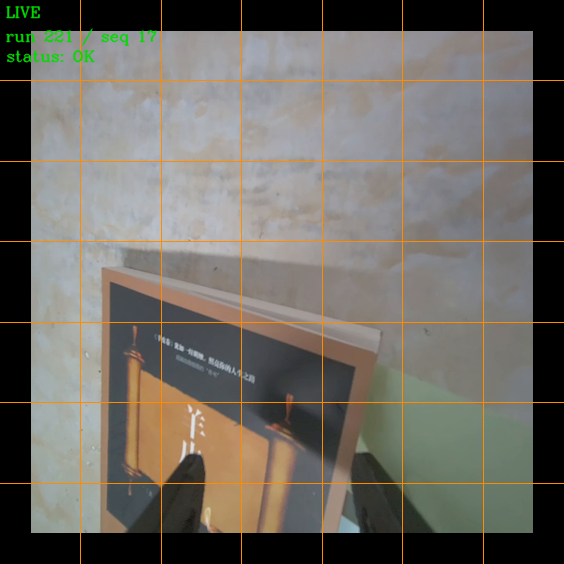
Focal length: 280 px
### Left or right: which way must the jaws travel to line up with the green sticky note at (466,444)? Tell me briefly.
Right!

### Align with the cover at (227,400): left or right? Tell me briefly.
It's left for the cover at (227,400).

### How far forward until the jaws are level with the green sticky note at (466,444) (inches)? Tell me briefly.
Roughly 0.4 in ahead of the tips.

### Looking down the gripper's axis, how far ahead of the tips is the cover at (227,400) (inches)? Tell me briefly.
1.0 in from the fingertips.

